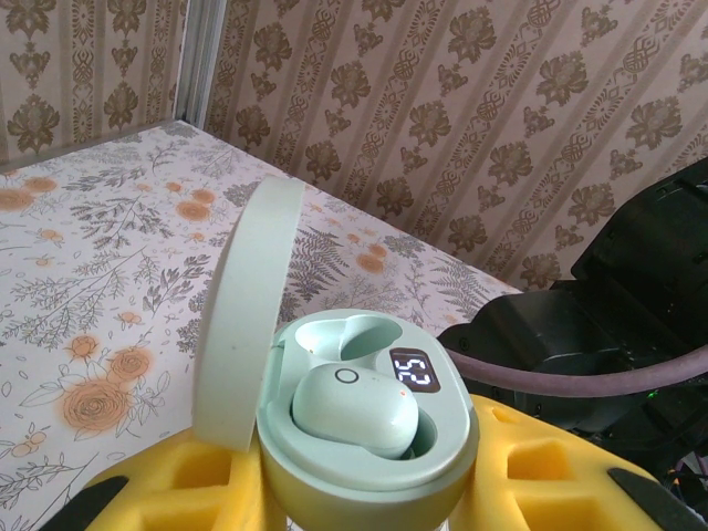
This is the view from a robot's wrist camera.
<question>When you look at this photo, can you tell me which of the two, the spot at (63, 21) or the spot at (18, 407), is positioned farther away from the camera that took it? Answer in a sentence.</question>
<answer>The spot at (63, 21), it's more distant.</answer>
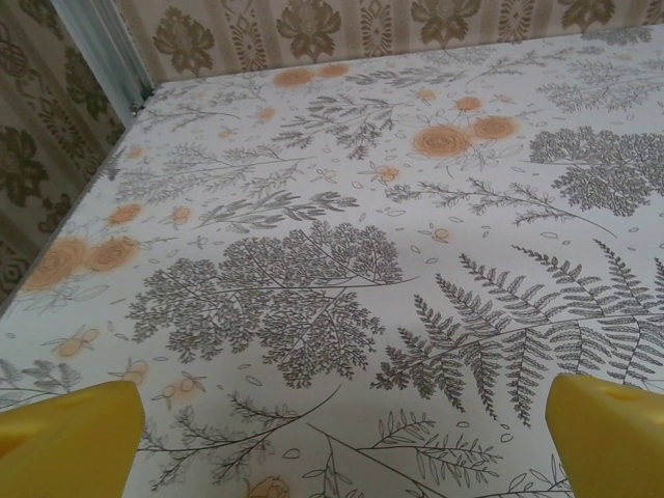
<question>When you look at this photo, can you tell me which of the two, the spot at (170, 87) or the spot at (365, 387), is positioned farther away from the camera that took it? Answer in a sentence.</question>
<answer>The spot at (170, 87), it's more distant.</answer>
